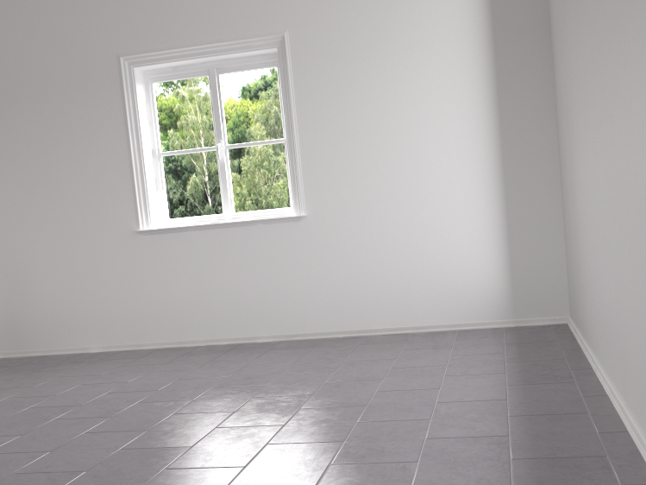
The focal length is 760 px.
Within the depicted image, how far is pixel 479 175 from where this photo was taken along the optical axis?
196 inches

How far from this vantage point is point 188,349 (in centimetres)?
535

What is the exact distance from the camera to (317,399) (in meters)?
3.52

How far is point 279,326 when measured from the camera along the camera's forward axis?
535 cm

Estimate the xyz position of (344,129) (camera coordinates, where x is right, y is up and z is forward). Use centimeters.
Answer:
(15, 76, 517)

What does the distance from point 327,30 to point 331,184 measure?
1014 millimetres

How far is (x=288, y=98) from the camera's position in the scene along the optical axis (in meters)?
5.25

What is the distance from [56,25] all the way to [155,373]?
268 cm

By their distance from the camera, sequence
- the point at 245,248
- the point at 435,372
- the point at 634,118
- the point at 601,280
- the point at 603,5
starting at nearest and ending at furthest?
the point at 634,118
the point at 603,5
the point at 601,280
the point at 435,372
the point at 245,248

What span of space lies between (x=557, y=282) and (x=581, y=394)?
1859 mm

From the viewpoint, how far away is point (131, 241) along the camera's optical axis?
5.56m

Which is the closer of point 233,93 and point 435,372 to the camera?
point 435,372

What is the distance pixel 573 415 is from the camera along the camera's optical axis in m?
2.86

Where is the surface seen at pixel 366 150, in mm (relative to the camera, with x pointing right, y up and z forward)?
(296, 613, 5143)

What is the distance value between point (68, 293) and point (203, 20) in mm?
2200

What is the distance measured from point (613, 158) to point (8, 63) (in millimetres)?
4591

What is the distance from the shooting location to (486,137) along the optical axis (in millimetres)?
4964

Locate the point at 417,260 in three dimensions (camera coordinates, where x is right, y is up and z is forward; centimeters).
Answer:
(63, -12, 511)

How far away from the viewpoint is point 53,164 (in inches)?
223

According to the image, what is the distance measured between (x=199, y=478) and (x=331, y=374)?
156cm

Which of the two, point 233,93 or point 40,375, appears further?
point 233,93

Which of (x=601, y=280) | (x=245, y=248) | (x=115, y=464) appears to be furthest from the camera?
(x=245, y=248)
